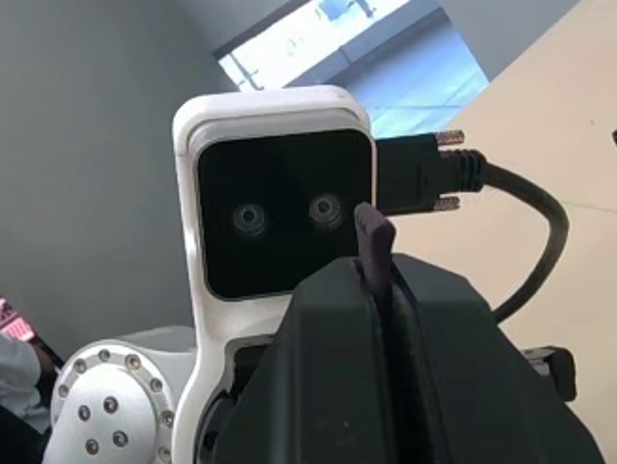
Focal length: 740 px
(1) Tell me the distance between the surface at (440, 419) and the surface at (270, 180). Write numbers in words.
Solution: four inches
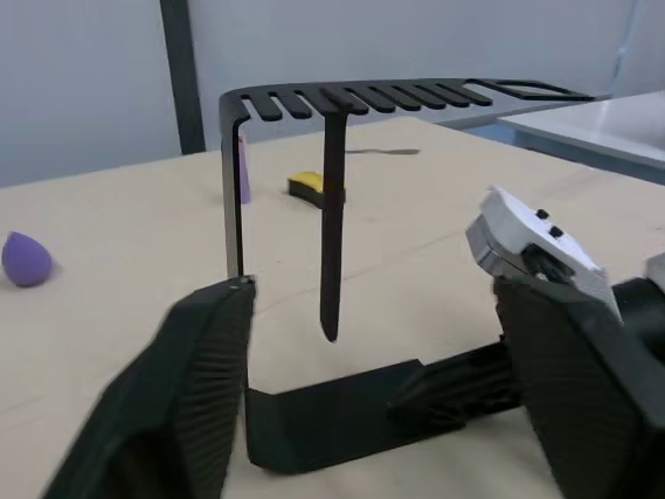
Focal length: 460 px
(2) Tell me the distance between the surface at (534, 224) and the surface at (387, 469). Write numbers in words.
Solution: six inches
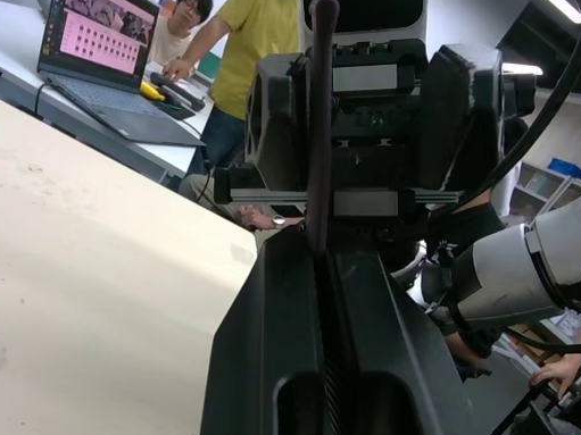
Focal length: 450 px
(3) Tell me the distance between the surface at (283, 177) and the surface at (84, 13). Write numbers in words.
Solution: forty-four inches
